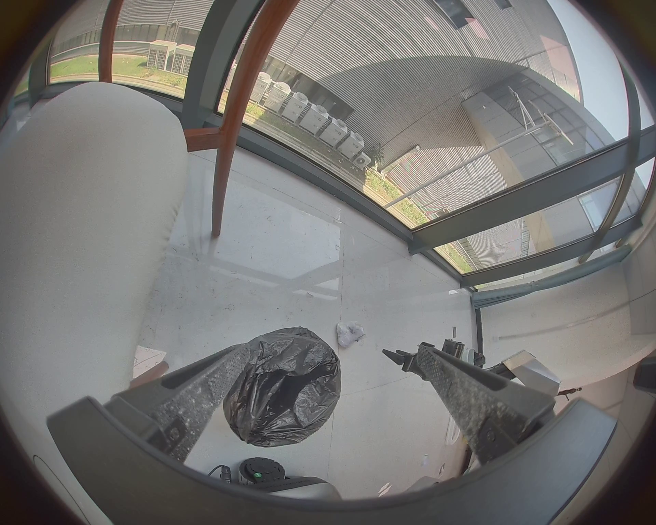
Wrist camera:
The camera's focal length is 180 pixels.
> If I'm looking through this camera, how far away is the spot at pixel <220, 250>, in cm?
50.2cm
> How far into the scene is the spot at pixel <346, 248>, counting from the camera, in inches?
33.9in
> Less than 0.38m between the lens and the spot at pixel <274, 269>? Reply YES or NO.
NO
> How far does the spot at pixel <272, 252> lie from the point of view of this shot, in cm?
61.4cm
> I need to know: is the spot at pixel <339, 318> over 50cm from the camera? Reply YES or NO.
YES
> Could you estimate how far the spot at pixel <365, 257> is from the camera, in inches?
36.7in
